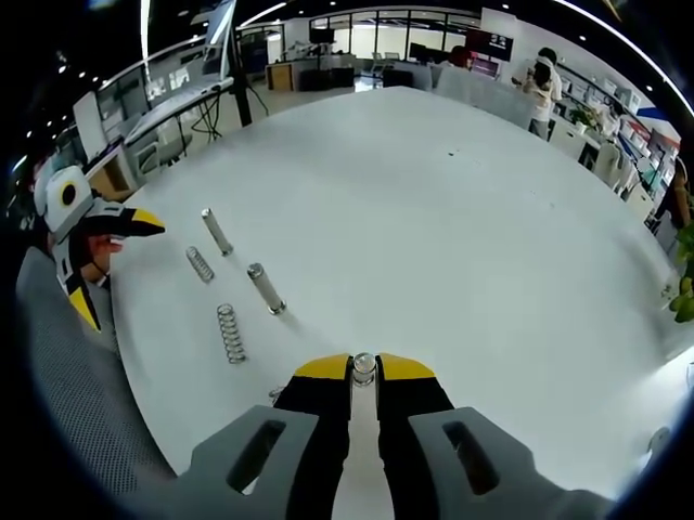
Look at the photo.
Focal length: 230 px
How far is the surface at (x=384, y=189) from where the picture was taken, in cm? 30.1 cm
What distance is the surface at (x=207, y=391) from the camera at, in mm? 137 mm
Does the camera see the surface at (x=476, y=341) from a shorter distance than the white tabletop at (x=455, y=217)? yes
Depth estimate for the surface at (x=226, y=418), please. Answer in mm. 125 mm
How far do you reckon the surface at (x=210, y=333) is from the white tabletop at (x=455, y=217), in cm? 30.1 cm
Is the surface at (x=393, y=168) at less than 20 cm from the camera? no
